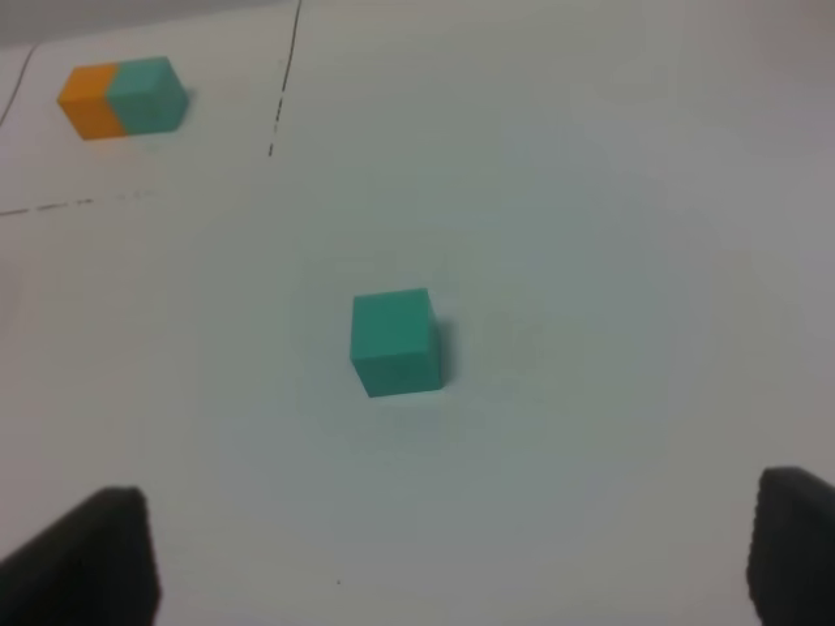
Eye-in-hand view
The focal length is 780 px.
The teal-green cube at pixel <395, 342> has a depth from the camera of 41 centimeters.
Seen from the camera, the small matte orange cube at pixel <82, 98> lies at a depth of 61 centimeters.
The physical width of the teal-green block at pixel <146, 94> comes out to 6 centimeters.
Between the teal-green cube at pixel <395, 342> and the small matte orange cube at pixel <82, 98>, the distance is 37 centimeters.
